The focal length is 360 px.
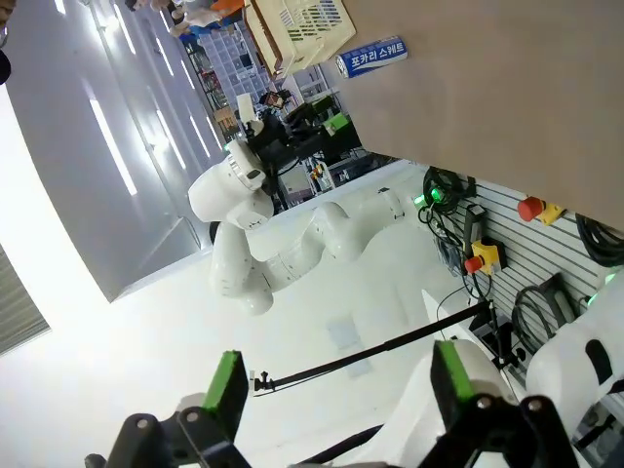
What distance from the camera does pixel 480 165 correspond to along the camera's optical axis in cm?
60.3

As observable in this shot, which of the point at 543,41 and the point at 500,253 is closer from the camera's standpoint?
the point at 543,41

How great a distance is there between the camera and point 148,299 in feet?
4.633

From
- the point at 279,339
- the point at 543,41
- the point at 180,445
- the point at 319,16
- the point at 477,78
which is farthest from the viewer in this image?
the point at 279,339

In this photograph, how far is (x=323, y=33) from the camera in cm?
71.5

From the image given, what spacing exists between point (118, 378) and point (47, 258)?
877mm

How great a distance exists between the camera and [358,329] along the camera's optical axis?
139.6cm

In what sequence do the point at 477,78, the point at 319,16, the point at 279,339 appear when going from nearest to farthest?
the point at 477,78, the point at 319,16, the point at 279,339

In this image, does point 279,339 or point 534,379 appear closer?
point 534,379

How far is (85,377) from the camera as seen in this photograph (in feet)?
5.031

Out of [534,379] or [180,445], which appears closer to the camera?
[180,445]

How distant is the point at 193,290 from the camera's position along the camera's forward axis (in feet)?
4.547

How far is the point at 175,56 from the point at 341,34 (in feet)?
15.155

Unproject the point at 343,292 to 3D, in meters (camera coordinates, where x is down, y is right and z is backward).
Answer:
(0.182, 0.155, -1.363)

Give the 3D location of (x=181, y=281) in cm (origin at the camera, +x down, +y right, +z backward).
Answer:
(14.7, -49.5, -138.2)

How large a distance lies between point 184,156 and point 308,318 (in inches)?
157.57

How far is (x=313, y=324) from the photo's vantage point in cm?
139.3

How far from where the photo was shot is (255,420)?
4.908ft

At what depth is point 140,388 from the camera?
151.2cm

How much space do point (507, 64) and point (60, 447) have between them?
2.737m

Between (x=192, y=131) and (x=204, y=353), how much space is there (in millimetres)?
3905

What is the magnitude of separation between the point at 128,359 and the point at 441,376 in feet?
5.579

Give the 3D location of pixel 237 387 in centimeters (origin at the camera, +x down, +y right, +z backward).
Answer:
(5.2, -2.4, -12.1)
